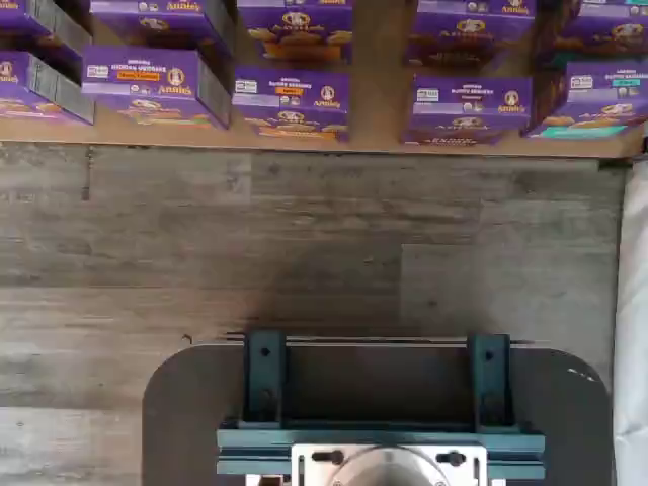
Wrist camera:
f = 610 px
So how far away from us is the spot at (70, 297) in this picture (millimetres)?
1004
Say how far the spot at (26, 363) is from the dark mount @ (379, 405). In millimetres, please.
649
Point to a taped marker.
Can't see any taped marker
